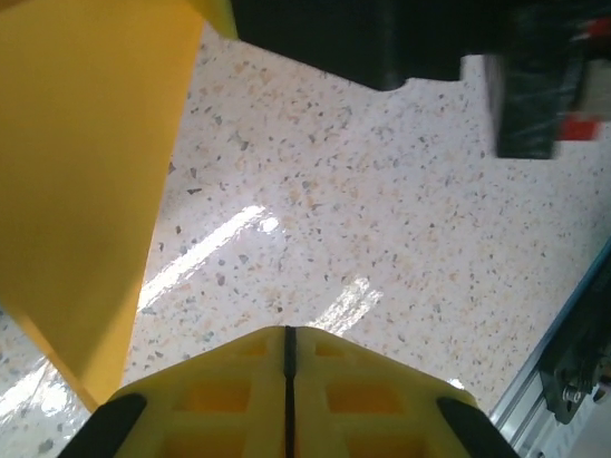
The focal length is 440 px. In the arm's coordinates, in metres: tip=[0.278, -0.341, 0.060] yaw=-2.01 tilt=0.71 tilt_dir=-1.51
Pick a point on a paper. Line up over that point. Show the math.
Paper: at (50, 146)
Going straight down, the gripper lands at: (195, 282)
Error right in the picture ≈ -0.037 m
Error up in the picture ≈ 0.042 m
Picture right, in the arm's axes = (cos(yaw), sin(yaw)) = (cos(-2.01), sin(-2.01)) = (-0.425, -0.905)
Picture up, in the arm's axes = (-sin(yaw), cos(yaw)) = (0.905, -0.425)
Move = error right × picture right + error up × picture up = -0.037 × (-0.425, -0.905) + 0.042 × (0.905, -0.425) = (0.054, 0.016) m
Goal = tip + move = (0.278, -0.341) + (0.054, 0.016) = (0.332, -0.325) m
Distance to move = √(0.054² + 0.016²) = 0.056 m
Lined up already (within 0.02 m)? 0.056 ≥ 0.02, so no
